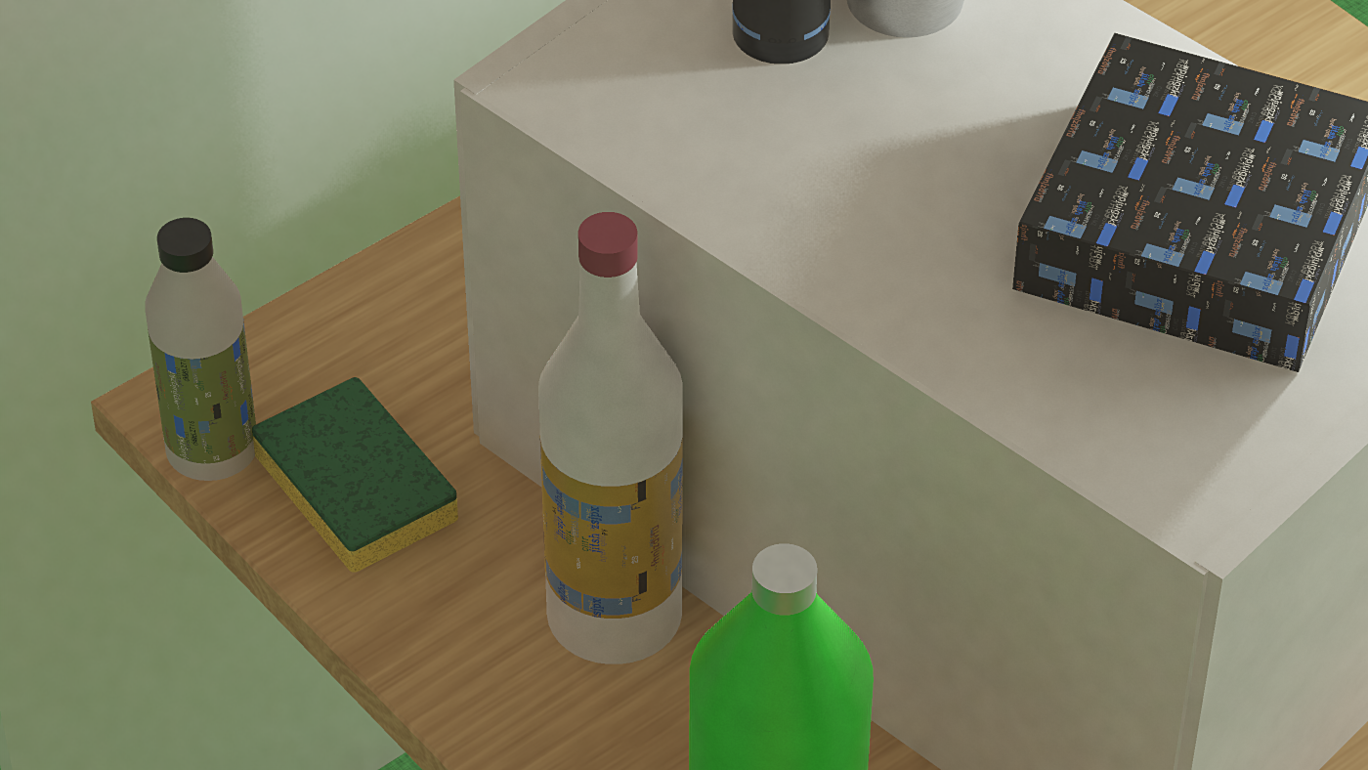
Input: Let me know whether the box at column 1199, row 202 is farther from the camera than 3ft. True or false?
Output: true
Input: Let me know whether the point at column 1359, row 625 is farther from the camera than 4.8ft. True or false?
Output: true
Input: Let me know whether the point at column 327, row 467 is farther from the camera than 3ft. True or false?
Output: true
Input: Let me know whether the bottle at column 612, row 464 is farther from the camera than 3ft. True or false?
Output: true
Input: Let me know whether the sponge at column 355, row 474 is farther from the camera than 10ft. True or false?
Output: false
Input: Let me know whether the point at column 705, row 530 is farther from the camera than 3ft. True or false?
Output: true
